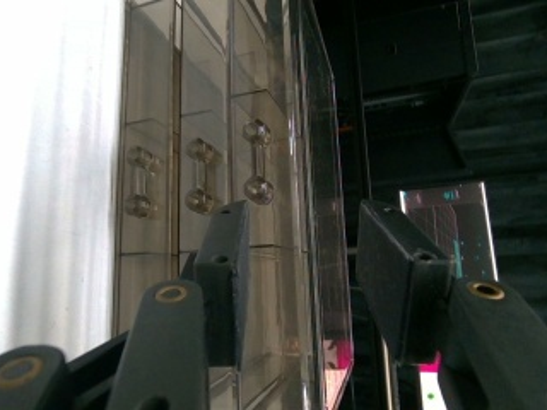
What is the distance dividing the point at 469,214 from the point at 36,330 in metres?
1.560

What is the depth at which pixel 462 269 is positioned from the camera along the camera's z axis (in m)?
1.442

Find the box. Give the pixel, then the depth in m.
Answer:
(202, 171), 0.182 m

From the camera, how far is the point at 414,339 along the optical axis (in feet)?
0.253

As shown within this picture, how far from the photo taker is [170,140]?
0.632 ft

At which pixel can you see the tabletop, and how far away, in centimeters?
[5,171], 14.3 centimeters

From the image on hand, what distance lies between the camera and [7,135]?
0.474 ft

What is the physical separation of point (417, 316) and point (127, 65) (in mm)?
203

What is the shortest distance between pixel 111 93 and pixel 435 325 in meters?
0.196

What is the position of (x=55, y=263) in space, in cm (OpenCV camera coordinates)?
(-9.4, 2.5, 15.9)

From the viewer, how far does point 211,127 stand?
0.613ft

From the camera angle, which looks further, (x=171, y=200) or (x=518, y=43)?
(x=518, y=43)

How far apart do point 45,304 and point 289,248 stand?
10.5 cm

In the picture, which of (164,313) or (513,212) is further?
(513,212)

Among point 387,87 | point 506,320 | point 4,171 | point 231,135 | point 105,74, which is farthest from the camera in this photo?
point 387,87

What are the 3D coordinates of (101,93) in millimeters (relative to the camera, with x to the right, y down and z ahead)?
(-91, -59, 195)

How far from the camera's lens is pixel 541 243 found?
1641mm

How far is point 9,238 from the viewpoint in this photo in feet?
0.463

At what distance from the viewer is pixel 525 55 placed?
1.753 meters
